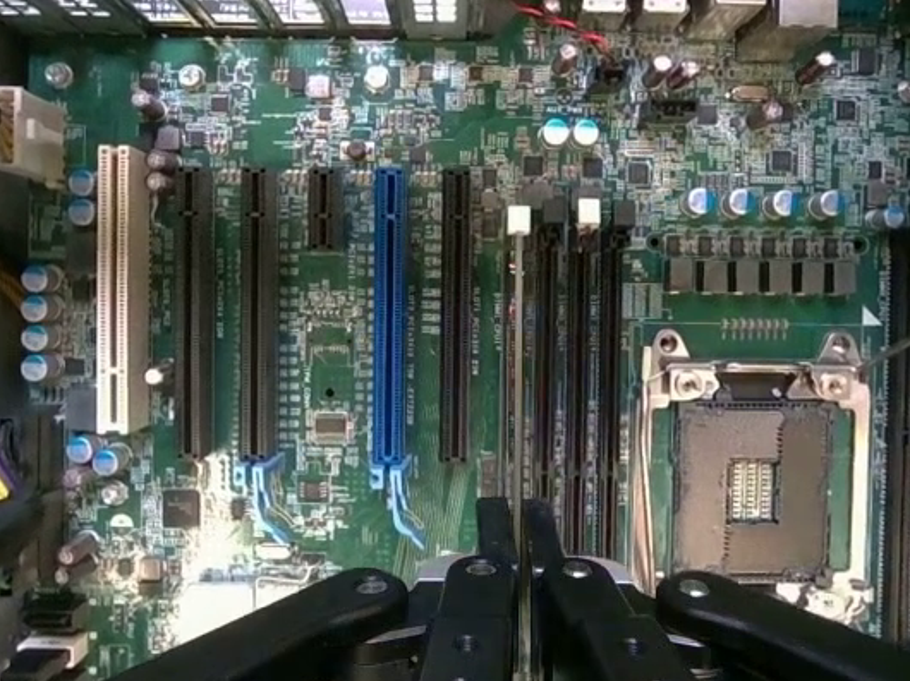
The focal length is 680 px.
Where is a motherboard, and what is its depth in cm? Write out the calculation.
Position in the image: (357, 289)
Edges: (30, 349), (892, 300)
Span in the image = √((892 - 30)² + (349 - 300)²) = 863 px
Physical span ≈ 27.0 cm
Depth = focal length · physical span / span in the image = 680 · 27.0 / 863 = 21.3 cm
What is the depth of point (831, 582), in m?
0.214
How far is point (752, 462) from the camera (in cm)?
21.5
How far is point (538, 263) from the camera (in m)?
0.210
